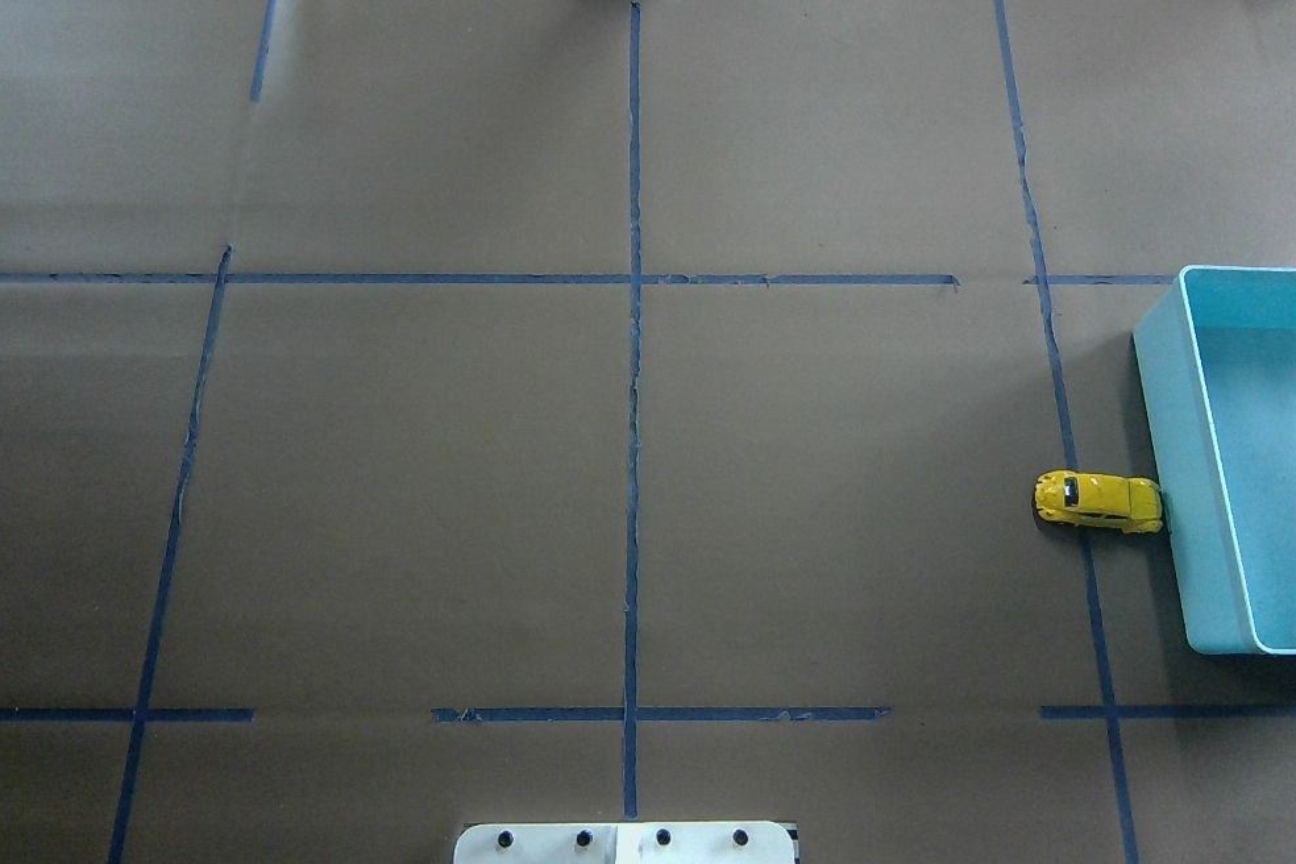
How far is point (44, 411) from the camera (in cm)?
84.3
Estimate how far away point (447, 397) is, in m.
0.85
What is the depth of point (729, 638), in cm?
78.0
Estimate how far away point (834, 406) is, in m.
0.85
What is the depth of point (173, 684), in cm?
76.1
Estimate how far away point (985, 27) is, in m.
1.01
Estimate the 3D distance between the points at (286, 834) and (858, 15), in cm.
96.6
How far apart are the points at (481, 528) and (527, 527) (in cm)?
4.0
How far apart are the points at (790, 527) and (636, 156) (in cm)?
40.8
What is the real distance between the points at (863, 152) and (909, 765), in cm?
58.6
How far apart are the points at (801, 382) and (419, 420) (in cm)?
35.6
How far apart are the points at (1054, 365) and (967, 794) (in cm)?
39.1
